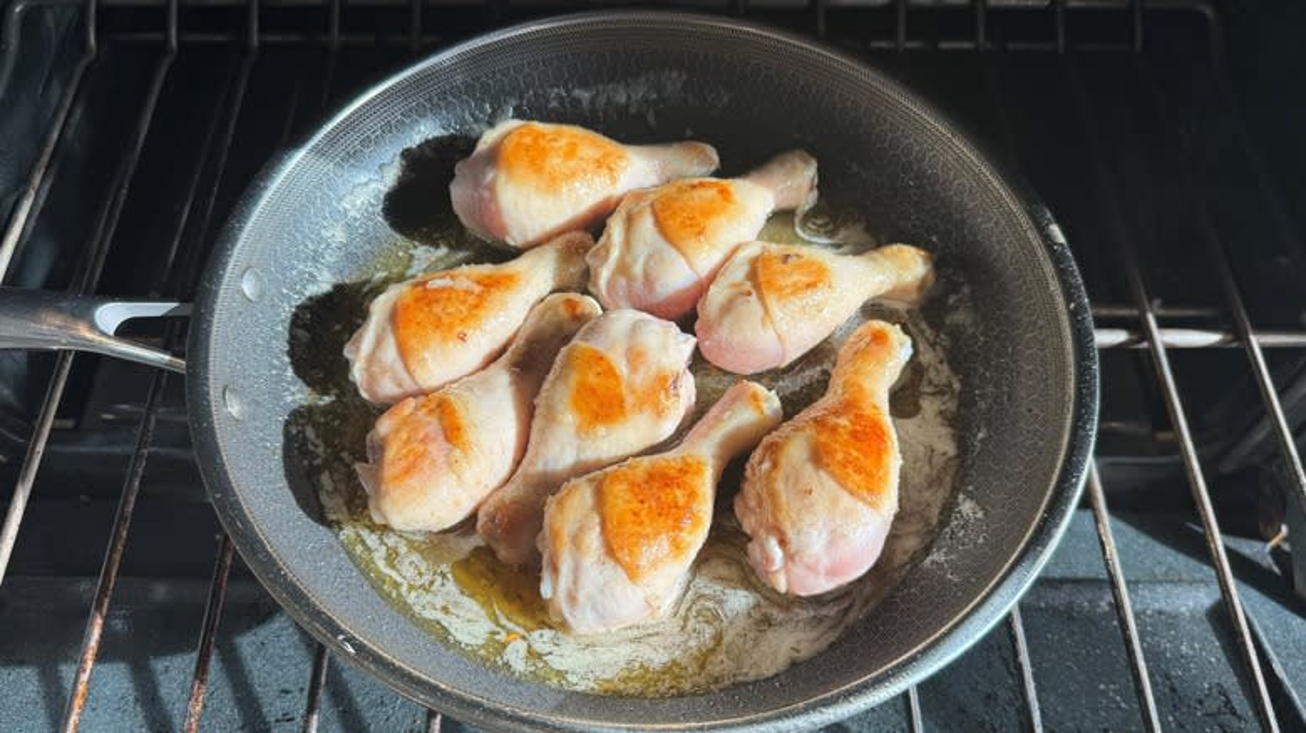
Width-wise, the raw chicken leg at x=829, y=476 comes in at 59 millimetres.
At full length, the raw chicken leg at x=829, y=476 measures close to 113 millimetres.
